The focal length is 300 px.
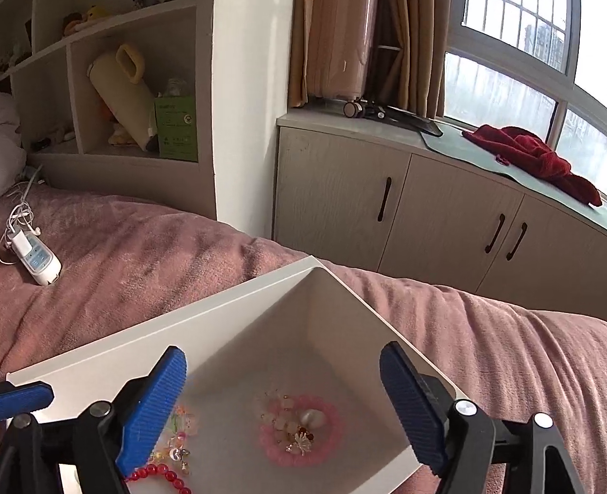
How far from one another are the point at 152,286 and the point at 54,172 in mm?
603

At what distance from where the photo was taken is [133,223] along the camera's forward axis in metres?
0.42

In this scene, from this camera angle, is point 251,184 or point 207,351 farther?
point 251,184

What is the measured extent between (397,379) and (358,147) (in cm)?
71.8

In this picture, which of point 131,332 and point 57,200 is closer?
point 131,332

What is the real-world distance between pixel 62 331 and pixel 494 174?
3.074ft

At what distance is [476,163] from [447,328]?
57.4 cm

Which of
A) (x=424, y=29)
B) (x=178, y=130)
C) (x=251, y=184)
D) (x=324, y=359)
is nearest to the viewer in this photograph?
(x=324, y=359)

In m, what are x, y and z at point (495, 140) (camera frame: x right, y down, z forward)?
(0.731, -0.411, 0.914)

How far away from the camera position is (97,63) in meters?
0.44

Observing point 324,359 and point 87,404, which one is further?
point 324,359

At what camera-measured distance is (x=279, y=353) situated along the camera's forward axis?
287 millimetres

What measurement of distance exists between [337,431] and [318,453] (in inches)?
1.06

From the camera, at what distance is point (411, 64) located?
33.89 inches

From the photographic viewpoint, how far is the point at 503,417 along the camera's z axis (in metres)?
0.22

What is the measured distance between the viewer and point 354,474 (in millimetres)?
192

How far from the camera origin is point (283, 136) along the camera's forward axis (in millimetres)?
771

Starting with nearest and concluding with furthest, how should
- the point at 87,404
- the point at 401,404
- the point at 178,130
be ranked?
the point at 401,404
the point at 87,404
the point at 178,130

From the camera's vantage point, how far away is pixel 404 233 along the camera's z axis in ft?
2.75

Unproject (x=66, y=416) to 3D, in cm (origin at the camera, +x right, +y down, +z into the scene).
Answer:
(-19.8, 14.0, 16.0)

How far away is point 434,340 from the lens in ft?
0.99

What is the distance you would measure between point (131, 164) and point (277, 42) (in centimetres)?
43.8

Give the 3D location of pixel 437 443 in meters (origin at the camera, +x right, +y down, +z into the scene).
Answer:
(0.037, 0.051, 0.061)
